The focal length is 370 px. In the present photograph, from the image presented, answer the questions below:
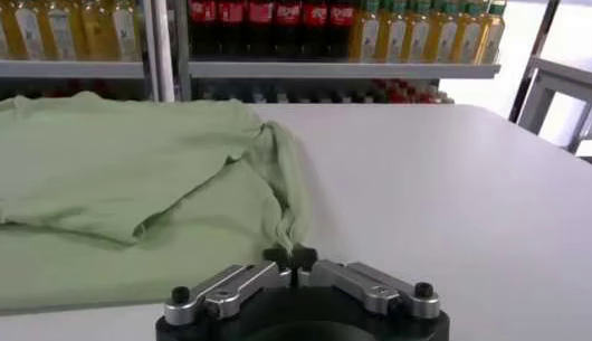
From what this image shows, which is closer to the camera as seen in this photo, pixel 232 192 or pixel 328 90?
pixel 232 192

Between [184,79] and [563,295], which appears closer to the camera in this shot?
[563,295]

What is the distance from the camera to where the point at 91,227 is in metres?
0.233

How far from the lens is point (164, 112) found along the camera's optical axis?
0.414 meters

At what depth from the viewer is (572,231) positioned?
10.99 inches

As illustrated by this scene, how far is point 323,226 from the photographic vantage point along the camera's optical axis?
0.260 m

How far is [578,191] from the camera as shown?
333mm

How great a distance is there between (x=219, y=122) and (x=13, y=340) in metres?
0.275

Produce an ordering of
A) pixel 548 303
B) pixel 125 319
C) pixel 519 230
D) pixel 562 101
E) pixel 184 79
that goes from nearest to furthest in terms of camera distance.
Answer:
1. pixel 125 319
2. pixel 548 303
3. pixel 519 230
4. pixel 184 79
5. pixel 562 101

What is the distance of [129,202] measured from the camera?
0.859 feet

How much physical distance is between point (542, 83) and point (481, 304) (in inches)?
36.34

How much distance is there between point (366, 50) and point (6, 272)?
0.968 meters

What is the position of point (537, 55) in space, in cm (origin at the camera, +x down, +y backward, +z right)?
(-29.6, -97.5, 62.1)

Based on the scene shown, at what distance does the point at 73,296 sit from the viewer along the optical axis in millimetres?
194

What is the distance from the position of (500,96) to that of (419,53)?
0.914 metres

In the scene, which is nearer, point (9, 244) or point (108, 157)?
point (9, 244)

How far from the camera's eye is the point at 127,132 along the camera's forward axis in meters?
0.368

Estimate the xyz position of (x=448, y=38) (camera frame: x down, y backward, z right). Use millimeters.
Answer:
(-363, -1040, 419)

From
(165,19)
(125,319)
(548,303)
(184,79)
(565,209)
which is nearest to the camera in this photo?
(125,319)

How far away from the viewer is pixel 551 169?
367mm

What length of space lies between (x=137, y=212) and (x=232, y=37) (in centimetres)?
79.0

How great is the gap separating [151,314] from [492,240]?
225mm

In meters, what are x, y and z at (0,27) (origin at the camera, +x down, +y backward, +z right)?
(-0.333, -0.831, -0.689)
